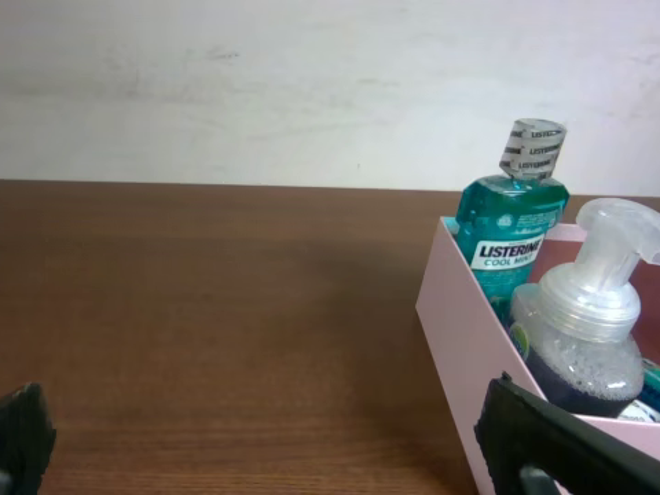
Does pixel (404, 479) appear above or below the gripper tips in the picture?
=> below
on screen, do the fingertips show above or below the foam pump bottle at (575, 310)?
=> below
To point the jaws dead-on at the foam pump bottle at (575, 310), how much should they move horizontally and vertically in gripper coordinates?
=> right by 0.150 metres, down by 0.050 metres
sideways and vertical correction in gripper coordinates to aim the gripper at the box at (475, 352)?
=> right by 0.130 metres, down by 0.109 metres
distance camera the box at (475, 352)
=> 0.279 metres
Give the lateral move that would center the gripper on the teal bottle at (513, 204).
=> right by 0.166 metres
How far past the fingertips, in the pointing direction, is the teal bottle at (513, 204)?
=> 0.213 metres
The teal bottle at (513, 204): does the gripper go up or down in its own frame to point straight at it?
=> down
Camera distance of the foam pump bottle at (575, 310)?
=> 0.216 metres
